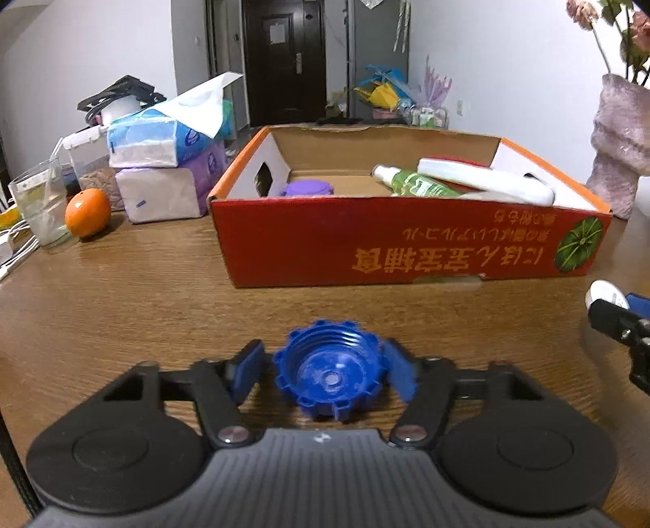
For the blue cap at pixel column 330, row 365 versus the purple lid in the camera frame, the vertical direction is down.
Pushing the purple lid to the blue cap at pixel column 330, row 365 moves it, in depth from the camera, closer
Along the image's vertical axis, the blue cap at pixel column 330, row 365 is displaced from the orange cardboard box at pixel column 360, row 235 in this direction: down.
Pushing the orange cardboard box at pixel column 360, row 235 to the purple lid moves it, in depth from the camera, farther
